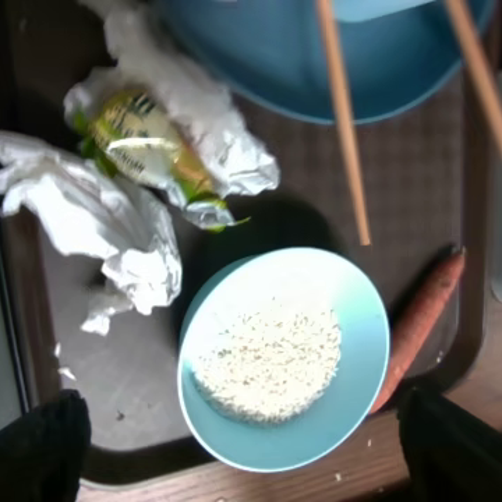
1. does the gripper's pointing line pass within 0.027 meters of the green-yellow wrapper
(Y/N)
N
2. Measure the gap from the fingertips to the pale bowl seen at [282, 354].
0.177 meters.
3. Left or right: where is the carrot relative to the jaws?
Easy: right.
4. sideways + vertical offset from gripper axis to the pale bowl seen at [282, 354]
Shift 0.025 meters right and 0.100 meters down.
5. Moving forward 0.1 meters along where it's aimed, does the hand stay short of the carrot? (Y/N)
Y
